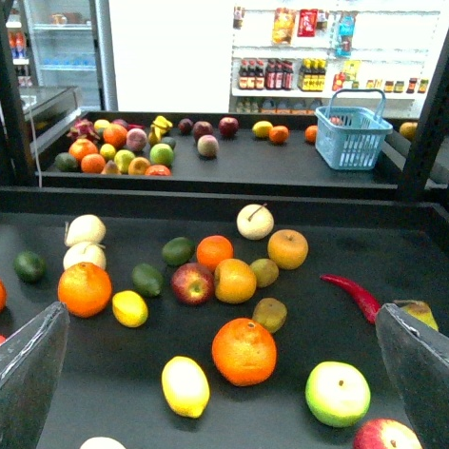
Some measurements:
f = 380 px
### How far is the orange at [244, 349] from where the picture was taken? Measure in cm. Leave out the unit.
55.9

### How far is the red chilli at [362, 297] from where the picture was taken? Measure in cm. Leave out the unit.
72.5

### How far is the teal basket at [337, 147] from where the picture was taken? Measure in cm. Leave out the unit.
140.2

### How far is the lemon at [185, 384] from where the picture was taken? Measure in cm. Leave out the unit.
52.6

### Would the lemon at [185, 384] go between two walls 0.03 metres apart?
Nope.

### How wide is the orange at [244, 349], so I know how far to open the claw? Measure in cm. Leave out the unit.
9.9

